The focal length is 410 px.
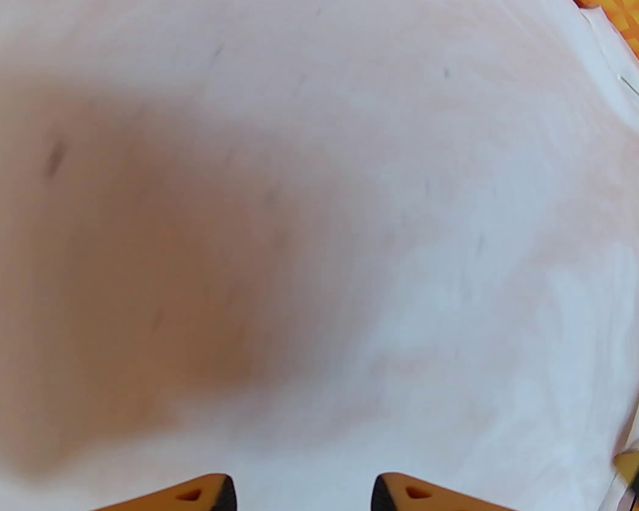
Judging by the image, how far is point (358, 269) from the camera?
143 mm

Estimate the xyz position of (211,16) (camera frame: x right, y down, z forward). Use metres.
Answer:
(-0.035, -0.083, 0.118)

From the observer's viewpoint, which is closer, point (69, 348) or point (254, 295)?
point (69, 348)

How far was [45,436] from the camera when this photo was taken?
0.291ft

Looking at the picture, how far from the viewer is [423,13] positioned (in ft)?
0.560

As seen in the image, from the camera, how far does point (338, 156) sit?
14.1 centimetres

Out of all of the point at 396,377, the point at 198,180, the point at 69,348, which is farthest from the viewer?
the point at 396,377

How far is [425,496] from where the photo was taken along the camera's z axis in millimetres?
72

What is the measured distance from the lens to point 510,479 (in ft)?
0.650

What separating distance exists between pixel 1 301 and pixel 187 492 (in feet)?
0.238

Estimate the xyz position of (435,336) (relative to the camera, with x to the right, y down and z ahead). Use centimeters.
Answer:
(4.8, 3.3, 16.2)

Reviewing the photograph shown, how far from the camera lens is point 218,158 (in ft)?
0.391

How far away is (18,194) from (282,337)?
9.3 cm

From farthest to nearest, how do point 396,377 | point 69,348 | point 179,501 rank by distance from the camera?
point 396,377, point 69,348, point 179,501

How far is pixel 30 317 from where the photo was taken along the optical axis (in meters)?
0.090

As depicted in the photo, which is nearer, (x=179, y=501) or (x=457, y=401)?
(x=179, y=501)

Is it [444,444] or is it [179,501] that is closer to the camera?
[179,501]

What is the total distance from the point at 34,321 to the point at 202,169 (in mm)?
67

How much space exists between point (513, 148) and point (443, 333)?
11.1 centimetres

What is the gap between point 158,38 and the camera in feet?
0.359

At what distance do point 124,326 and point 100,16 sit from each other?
0.100 meters

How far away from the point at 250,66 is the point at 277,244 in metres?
0.062

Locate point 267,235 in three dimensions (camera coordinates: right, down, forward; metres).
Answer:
(-0.016, -0.006, 0.126)
